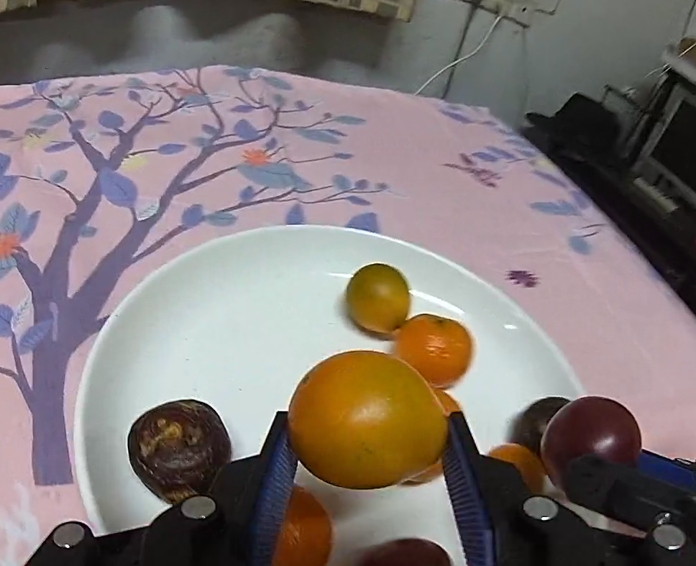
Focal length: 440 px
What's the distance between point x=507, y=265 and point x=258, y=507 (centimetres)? 32.9
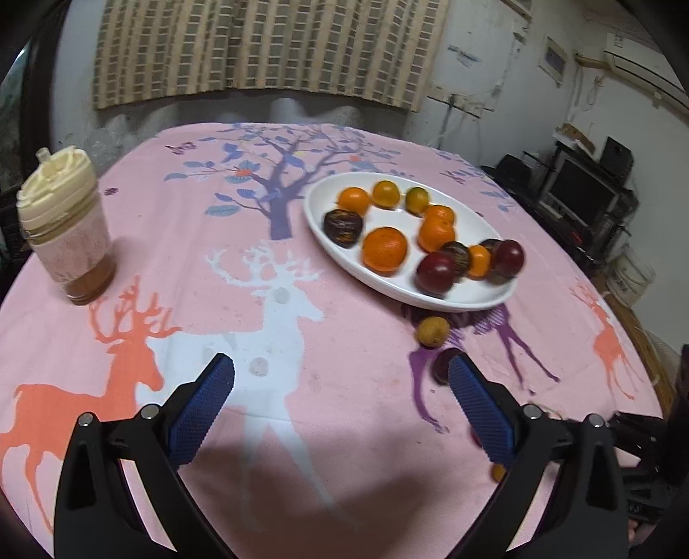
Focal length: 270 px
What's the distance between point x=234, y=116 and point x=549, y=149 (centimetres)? 180.5
